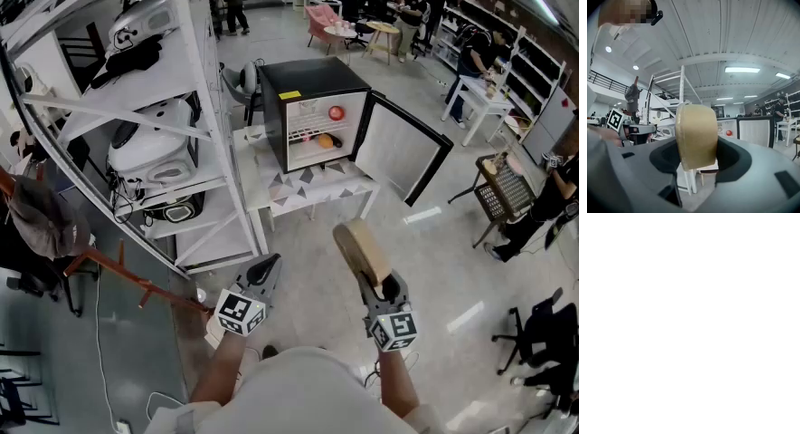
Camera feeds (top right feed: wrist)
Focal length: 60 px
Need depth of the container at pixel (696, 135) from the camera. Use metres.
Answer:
It's about 0.070 m away.
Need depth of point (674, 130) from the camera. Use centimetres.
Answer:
It's 75.7 cm away.
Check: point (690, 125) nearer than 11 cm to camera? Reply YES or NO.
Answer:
YES
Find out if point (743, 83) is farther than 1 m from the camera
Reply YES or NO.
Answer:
YES
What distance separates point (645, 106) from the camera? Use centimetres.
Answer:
I'd estimate 85.3 cm.
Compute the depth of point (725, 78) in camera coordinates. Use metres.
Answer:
I'd estimate 2.418 m.
